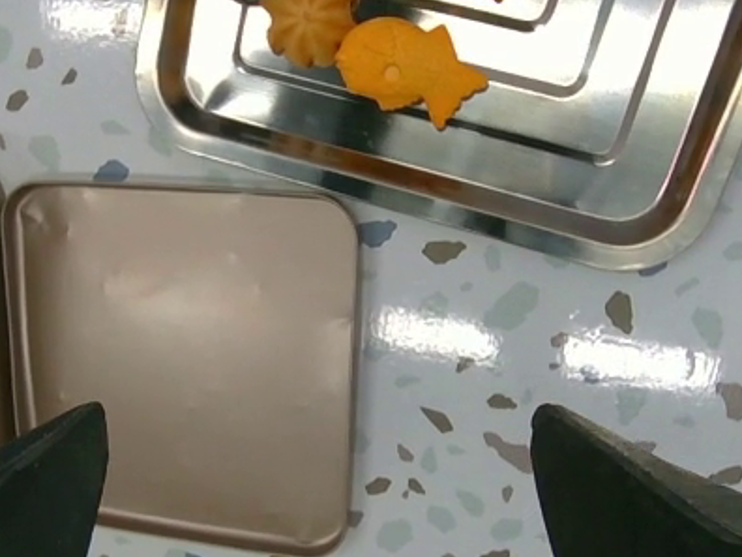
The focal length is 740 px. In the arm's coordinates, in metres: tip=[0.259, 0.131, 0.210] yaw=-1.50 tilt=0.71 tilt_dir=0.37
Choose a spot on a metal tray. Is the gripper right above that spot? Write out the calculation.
Metal tray: at (628, 49)
Spot straight below the gripper: (428, 283)
Offset right in the picture ≈ 0.078 m
Offset up in the picture ≈ 0.100 m
Picture right, in the arm's axes = (cos(yaw), sin(yaw)) = (cos(-1.50), sin(-1.50)) = (0.071, -0.997)
Picture up, in the arm's axes = (-sin(yaw), cos(yaw)) = (0.997, 0.071)
Move = offset right × picture right + offset up × picture up = 0.078 × (0.071, -0.997) + 0.100 × (0.997, 0.071) = (0.105, -0.071) m
New position = tip + move = (0.259, 0.131) + (0.105, -0.071) = (0.364, 0.060) m
Distance to move = √(0.105² + (-0.071)²) = 0.127 m
Lined up (within 0.02 m)? 0.127 ≥ 0.02, so no
